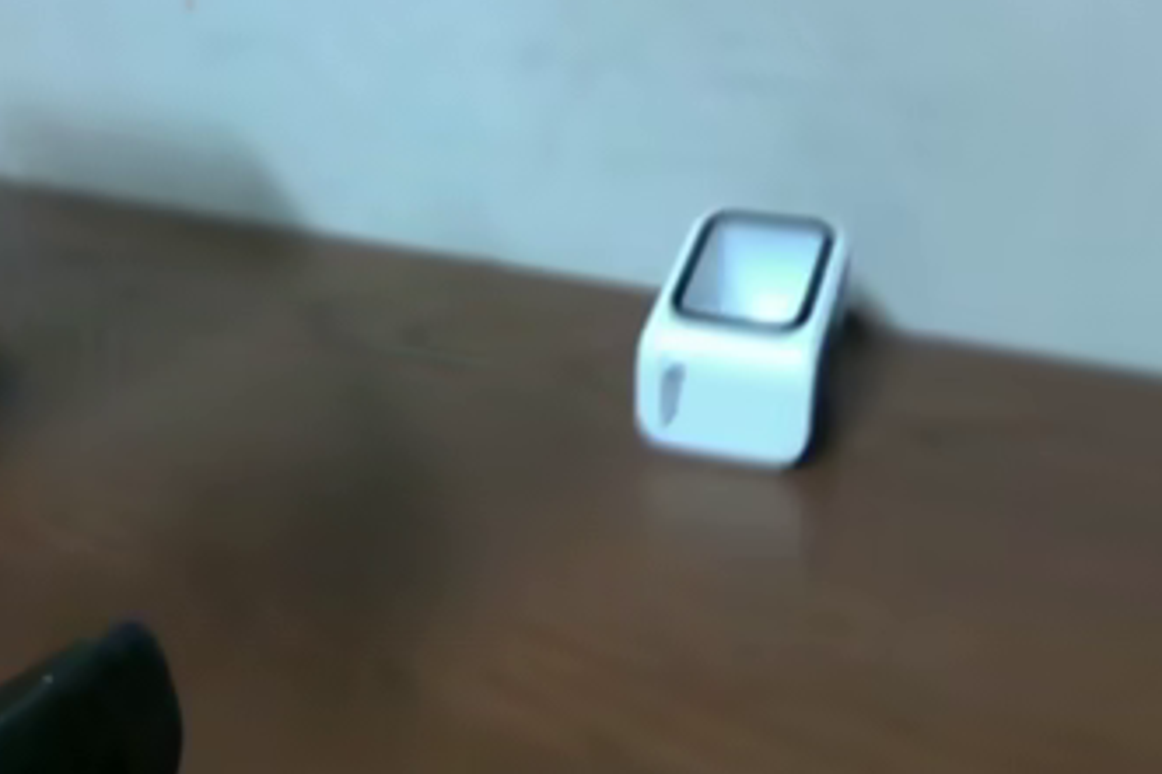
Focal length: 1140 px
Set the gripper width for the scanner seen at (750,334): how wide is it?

approximately 9.1 centimeters

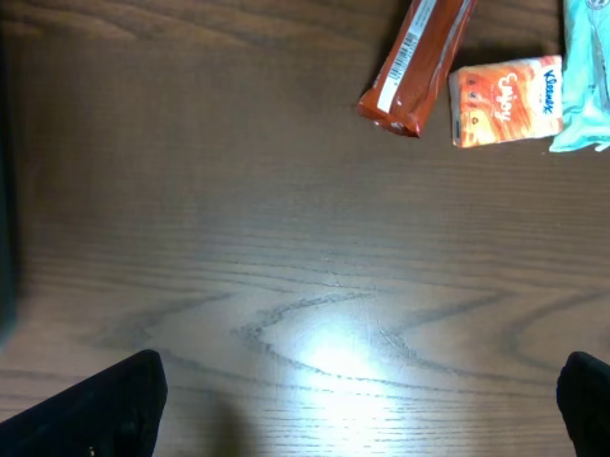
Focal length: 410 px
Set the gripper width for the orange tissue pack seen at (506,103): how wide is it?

approximately 5.1 centimeters

